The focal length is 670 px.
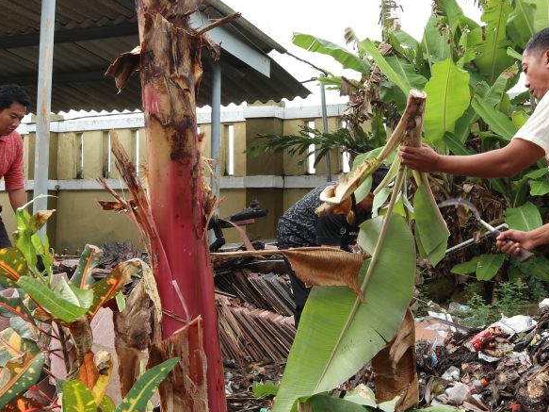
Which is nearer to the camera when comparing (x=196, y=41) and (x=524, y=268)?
(x=196, y=41)

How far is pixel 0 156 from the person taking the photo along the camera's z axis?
4.17 metres

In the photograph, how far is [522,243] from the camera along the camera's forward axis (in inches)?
105

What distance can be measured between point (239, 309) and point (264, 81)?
3.86 m

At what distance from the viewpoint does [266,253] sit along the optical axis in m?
1.40

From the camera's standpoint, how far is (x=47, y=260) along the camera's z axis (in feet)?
4.36

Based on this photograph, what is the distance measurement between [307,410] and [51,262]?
109cm

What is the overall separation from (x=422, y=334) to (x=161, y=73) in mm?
3745

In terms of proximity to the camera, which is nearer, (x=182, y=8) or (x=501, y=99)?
(x=182, y=8)

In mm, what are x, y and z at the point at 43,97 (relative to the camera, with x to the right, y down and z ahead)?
(-1503, -711, 4458)

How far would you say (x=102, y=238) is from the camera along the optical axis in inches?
380

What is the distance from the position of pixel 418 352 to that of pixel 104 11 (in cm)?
393

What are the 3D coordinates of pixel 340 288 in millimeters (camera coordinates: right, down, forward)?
(192, 235, 1962)

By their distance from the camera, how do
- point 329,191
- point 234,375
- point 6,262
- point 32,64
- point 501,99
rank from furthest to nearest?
point 32,64, point 501,99, point 234,375, point 329,191, point 6,262

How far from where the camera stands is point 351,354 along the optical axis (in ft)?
6.25

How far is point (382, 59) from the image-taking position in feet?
19.2

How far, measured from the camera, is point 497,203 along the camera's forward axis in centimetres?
616

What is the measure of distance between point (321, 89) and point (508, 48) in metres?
2.48

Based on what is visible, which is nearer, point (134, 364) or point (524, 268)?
point (134, 364)

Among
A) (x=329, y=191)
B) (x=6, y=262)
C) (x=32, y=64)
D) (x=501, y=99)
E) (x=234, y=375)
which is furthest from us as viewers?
(x=32, y=64)

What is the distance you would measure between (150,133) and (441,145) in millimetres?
4947

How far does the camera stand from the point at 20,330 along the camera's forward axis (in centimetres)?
136

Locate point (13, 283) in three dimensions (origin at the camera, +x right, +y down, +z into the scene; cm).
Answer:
(-46, 14, 123)
